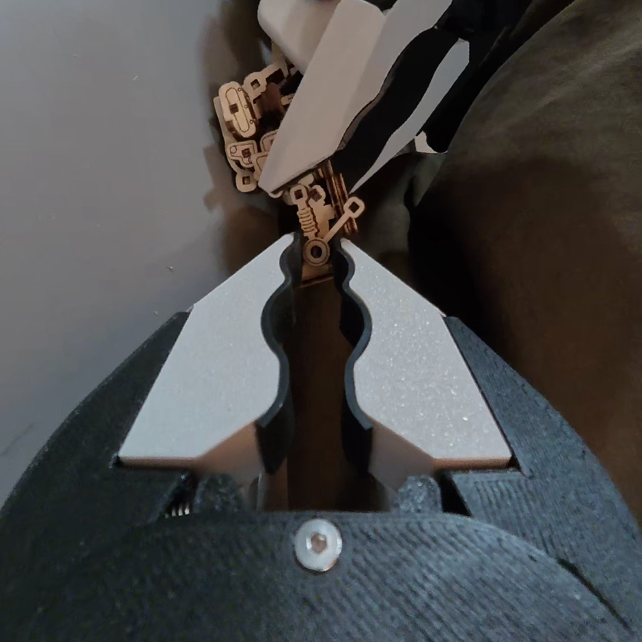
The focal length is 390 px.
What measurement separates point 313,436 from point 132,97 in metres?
0.15

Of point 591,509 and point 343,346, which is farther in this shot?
point 343,346

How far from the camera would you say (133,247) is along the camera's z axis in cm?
11.8

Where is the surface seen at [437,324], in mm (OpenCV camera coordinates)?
(28, 0, 93)

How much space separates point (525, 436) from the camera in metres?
0.07

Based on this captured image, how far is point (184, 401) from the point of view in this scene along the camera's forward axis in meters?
0.08

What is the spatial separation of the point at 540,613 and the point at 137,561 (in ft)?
0.16

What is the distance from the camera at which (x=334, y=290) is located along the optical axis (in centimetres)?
19.9

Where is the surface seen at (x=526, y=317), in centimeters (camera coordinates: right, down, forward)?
(9.3, -0.2, 17.8)

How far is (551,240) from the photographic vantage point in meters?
0.18

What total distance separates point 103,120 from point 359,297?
0.10 m

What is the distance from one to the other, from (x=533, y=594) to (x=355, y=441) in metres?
0.04

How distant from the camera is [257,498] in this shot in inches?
5.51

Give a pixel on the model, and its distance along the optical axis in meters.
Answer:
(241, 119), 0.143 meters

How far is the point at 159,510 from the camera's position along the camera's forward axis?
61 mm

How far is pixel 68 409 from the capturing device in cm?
9.9

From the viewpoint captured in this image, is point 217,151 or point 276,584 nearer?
point 276,584
